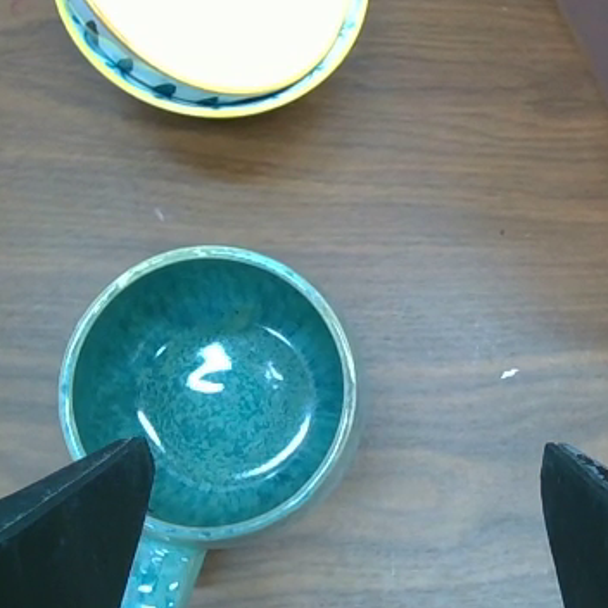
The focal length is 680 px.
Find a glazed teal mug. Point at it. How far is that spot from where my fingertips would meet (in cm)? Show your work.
Where the fingertips would meet: pixel (343, 459), depth ~ 14.8 cm
Glazed teal mug: pixel (209, 354), depth ~ 28.2 cm
Ahead = object depth - fingertip depth = 28.2 - 14.8 = 13.4 cm
Right of the fingertips ~ -6.3 cm
Down from the fingertips ~ -2.1 cm
Straight-line distance = sqrt(ahead**2 + right**2 + down**2) = sqrt(13.4**2 + (-6.3)**2 + (-2.1)**2) = 15.0 cm
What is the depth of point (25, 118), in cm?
29.4
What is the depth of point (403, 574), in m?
0.292
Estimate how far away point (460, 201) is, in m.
0.320
